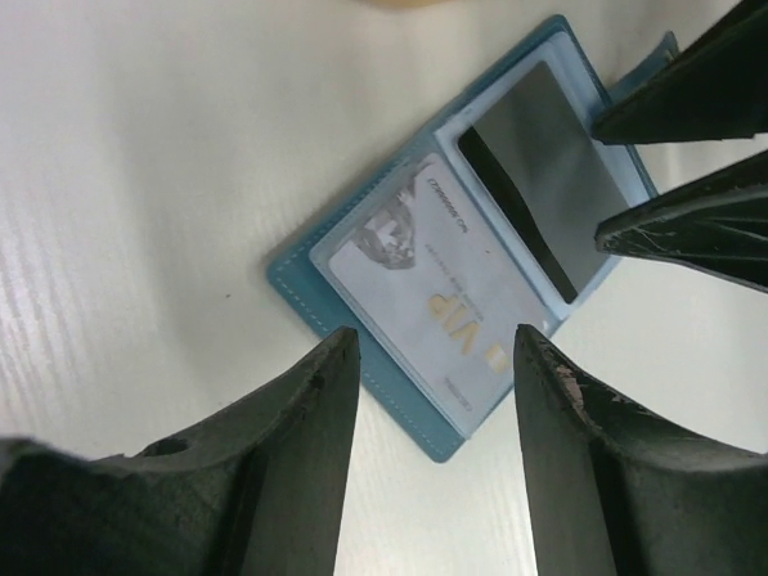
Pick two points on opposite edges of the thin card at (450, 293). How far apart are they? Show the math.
Real span ≈ 5.8 cm
Opposite edges: (387, 348), (504, 248)
Span in pixels = √((504 − 387)² + (348 − 248)²) = 154 px
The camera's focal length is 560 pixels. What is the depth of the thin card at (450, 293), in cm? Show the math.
Depth = focal length × real span / span in pixels = 560 × 5.8 / 154 = 21.1 cm
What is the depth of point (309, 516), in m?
0.089
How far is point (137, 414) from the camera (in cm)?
16.6
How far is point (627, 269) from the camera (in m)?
0.263
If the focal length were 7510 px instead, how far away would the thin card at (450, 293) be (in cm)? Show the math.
Depth = focal length × real span / span in pixels = 7510 × 5.8 / 154 = 282.8 cm
